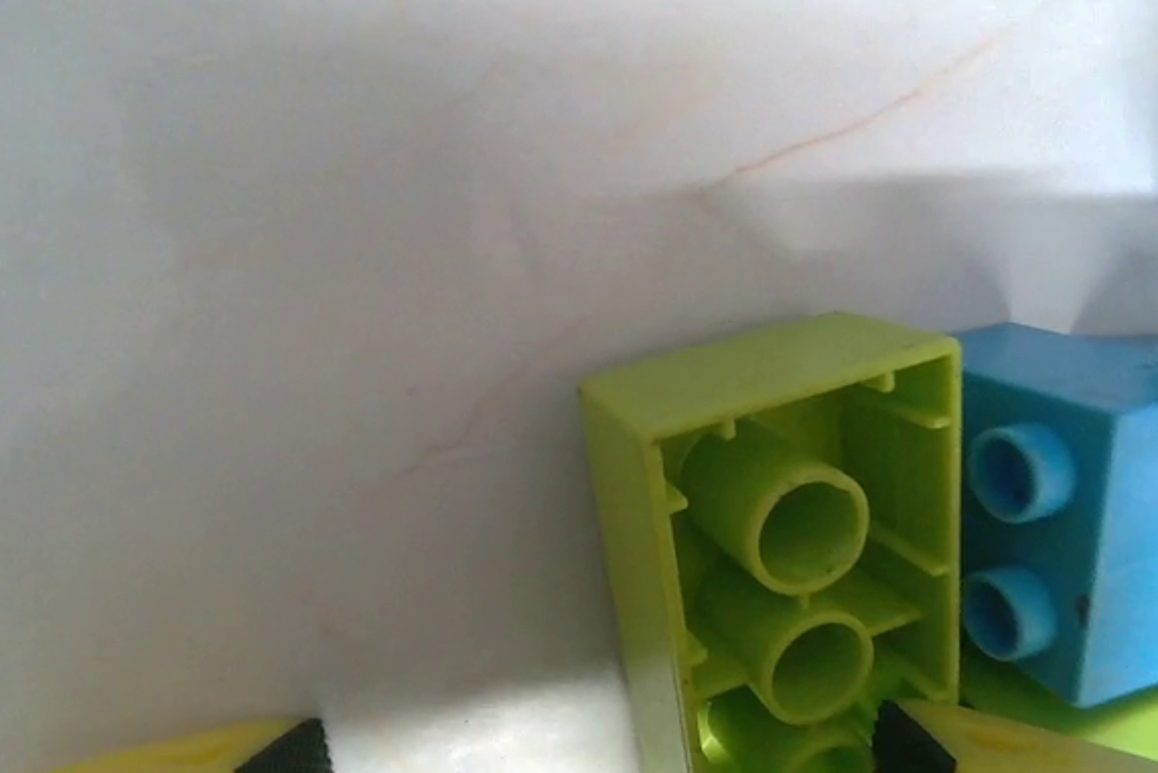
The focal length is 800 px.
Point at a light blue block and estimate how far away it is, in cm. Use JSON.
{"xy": [1102, 506], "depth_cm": 7.1}
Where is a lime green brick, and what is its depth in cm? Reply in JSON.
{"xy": [777, 567], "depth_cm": 7.8}
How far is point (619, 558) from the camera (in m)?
0.08
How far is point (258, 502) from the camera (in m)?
0.08
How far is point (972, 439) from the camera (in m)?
0.08
